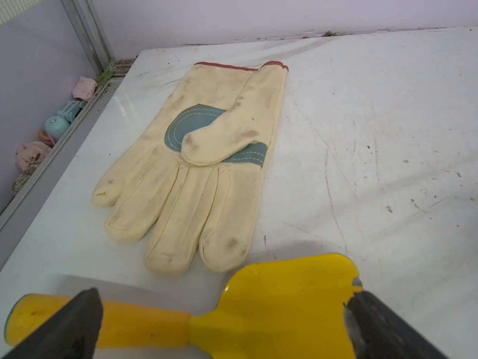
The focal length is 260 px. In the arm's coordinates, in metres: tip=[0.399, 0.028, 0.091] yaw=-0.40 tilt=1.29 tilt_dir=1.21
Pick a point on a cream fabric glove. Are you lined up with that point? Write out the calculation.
Cream fabric glove: pixel (200, 172)
Where the gripper would land if lowered straight down: (242, 354)
Offset right in the image: about -0.030 m
Offset up in the image: about 0.121 m
Image right, in the arm's axes = (cos(yaw), sin(yaw)) = (cos(-0.40), sin(-0.40)) = (0.921, -0.389)
Image up, in the arm's axes = (-sin(yaw), cos(yaw)) = (0.389, 0.921)
Move = offset right * image right + offset up * image up = -0.030 * (0.921, -0.389) + 0.121 * (0.389, 0.921) = (0.019, 0.123) m
Goal = tip + move = (0.399, 0.028) + (0.019, 0.123) = (0.418, 0.151) m
Distance to move = sqrt(0.019^2 + 0.123^2) = 0.124 m
Lined up (within 0.02 m)? 0.124 >= 0.02, so no
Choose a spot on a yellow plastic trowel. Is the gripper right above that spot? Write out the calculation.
Yellow plastic trowel: pixel (264, 315)
Where the gripper would land if lowered straight down: (242, 354)
Offset right in the image: about 0.014 m
Offset up in the image: about 0.018 m
Image right, in the arm's axes = (cos(yaw), sin(yaw)) = (cos(-0.40), sin(-0.40)) = (0.921, -0.389)
Image up, in the arm's axes = (-sin(yaw), cos(yaw)) = (0.389, 0.921)
Move = offset right * image right + offset up * image up = 0.014 * (0.921, -0.389) + 0.018 * (0.389, 0.921) = (0.020, 0.011) m
Goal = tip + move = (0.399, 0.028) + (0.020, 0.011) = (0.419, 0.039) m
Distance to move = sqrt(0.020^2 + 0.011^2) = 0.023 m
Lined up (within 0.02 m)? 0.023 >= 0.02, so no
